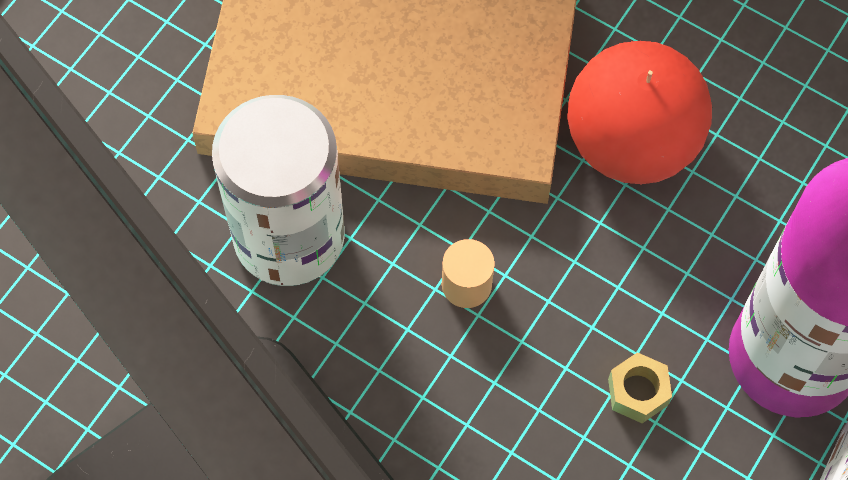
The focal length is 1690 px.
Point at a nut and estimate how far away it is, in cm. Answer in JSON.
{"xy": [647, 371], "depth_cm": 96.1}
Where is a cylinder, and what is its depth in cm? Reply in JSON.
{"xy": [467, 273], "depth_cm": 95.9}
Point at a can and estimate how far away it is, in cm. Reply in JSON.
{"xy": [280, 188], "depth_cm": 88.1}
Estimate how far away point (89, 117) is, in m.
1.033
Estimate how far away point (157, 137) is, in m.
1.028
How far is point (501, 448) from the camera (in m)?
0.954
